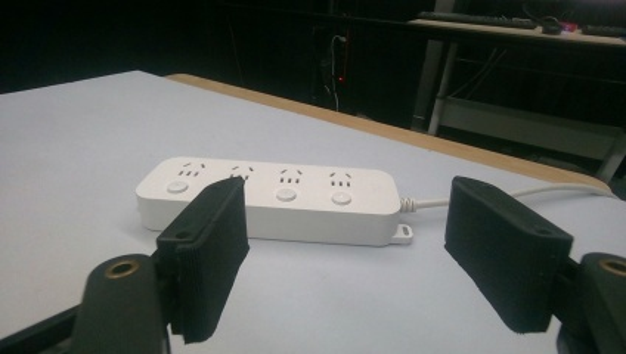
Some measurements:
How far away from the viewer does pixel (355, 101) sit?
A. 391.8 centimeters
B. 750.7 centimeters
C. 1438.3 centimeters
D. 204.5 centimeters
D

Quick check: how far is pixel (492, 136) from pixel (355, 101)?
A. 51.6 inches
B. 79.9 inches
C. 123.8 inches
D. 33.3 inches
D

